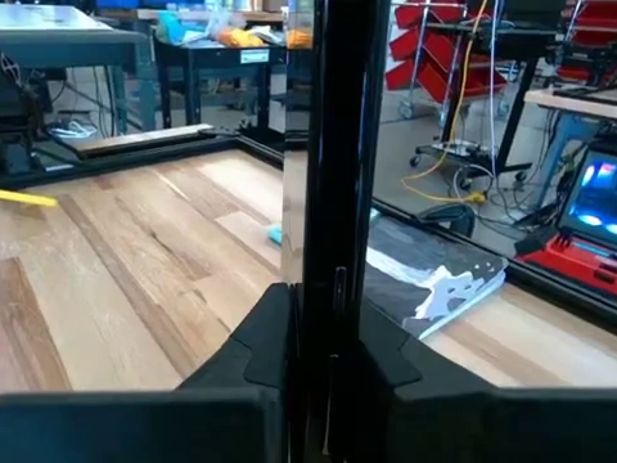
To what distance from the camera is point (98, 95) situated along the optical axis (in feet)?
10.690

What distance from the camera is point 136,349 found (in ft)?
1.088

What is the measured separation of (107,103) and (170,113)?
1.029 m

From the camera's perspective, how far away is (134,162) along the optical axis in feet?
2.239

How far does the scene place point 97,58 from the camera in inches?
35.91

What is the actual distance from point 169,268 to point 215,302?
79mm

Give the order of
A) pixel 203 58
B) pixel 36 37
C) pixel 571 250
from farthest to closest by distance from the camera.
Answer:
pixel 203 58 > pixel 571 250 > pixel 36 37

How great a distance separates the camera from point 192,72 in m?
2.240

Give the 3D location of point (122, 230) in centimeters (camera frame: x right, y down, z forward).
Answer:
(-22.9, -0.1, 49.4)

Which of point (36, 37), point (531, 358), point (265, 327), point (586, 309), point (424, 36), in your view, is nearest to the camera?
point (265, 327)

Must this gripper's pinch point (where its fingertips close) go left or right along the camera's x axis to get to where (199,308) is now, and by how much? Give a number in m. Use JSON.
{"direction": "left", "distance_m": 0.102}

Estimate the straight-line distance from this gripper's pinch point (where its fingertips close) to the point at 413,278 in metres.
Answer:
0.353

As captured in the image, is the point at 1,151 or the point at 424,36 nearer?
the point at 1,151

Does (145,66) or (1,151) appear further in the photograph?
(145,66)

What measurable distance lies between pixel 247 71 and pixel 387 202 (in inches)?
84.57

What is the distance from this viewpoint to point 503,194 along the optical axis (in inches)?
124.54

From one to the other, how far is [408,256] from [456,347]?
137mm

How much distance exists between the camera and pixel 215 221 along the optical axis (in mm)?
535

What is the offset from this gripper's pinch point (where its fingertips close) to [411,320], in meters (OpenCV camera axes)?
(0.091, 0.061, 0.275)

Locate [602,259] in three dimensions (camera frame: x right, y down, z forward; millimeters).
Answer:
(871, 82, 1327)

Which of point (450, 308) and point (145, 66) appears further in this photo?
point (145, 66)

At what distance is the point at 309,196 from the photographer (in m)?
0.071

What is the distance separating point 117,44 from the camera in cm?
92.6

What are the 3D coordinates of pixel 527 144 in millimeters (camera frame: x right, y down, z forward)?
(1829, -730, 3688)

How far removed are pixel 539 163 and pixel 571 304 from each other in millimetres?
3429

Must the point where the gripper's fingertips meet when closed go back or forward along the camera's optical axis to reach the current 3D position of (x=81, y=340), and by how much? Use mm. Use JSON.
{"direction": "forward", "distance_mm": 223}

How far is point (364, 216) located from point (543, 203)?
3173mm
